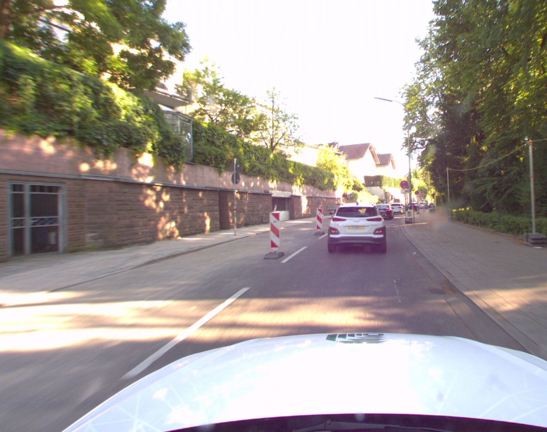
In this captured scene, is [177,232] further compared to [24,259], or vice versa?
[177,232]

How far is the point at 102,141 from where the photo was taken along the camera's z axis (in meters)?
13.5

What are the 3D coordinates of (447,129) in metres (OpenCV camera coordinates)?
(11.82, -5.85, 21.92)

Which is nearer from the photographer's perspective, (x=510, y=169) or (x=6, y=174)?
(x=6, y=174)

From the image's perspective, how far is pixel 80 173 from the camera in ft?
42.4

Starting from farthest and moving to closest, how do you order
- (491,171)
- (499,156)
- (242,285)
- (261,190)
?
1. (261,190)
2. (491,171)
3. (499,156)
4. (242,285)

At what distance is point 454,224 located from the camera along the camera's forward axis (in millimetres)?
18617

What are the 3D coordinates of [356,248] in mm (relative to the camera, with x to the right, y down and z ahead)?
(2635, 993, 10750)

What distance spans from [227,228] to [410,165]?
1248 centimetres

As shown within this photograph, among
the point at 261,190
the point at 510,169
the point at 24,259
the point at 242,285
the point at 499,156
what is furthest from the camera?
the point at 261,190

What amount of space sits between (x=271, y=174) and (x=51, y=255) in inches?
765

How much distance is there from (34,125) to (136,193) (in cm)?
361

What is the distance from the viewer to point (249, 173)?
85.8 ft

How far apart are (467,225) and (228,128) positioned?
707 inches

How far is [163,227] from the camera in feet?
52.4

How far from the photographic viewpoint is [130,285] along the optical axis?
8.16 meters

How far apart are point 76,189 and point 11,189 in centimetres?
185

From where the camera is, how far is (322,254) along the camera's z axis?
10848 mm

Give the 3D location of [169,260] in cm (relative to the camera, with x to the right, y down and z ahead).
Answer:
(-293, 128, 1159)

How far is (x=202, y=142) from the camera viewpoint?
21.0 metres

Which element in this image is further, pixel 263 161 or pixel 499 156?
pixel 263 161

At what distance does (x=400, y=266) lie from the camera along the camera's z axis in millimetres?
8232

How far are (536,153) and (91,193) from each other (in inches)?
611
